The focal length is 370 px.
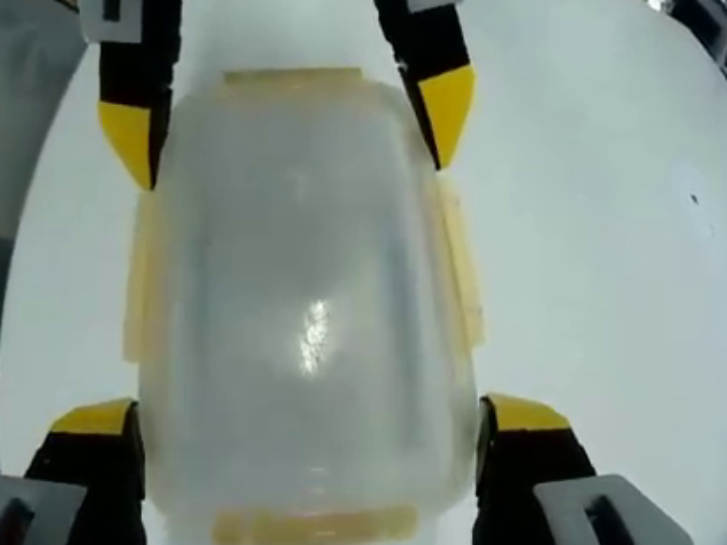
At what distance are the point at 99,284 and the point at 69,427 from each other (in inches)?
5.13

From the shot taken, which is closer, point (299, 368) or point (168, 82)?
point (168, 82)

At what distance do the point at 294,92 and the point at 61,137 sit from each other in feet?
0.615

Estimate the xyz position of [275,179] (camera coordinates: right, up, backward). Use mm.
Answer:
(-37, 39, -152)

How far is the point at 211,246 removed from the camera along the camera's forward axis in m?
0.141

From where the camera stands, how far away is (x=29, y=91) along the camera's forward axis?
0.190 meters

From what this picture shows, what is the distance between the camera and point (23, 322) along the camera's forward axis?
0.154 metres

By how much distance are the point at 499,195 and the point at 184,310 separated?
0.194 m

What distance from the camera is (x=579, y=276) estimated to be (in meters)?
0.220

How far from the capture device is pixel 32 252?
0.548ft

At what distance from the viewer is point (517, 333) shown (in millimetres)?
201

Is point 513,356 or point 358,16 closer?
point 513,356

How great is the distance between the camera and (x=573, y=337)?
0.676 ft

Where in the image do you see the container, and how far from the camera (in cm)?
[301,321], 14.0 cm

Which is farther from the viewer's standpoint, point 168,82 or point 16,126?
point 16,126

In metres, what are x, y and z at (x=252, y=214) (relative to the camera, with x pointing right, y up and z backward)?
(-0.045, 0.023, -0.147)

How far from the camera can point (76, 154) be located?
19.1 centimetres

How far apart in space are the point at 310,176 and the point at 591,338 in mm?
198
